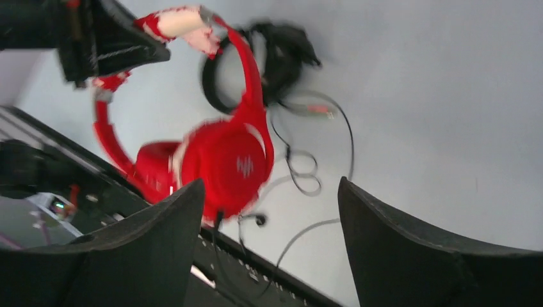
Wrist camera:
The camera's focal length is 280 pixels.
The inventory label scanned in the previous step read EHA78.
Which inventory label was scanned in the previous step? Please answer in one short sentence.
The scanned inventory label was EHA78.
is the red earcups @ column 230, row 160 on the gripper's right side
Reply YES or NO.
NO
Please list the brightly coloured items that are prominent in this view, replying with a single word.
Headphones
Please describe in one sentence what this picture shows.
A pair of red headphones is held above a pale surface by a black device at the upper left, with dark cables lying nearby and two dark gripper jaws at the bottom edge.
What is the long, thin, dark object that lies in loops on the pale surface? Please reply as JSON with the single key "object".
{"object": "cable"}
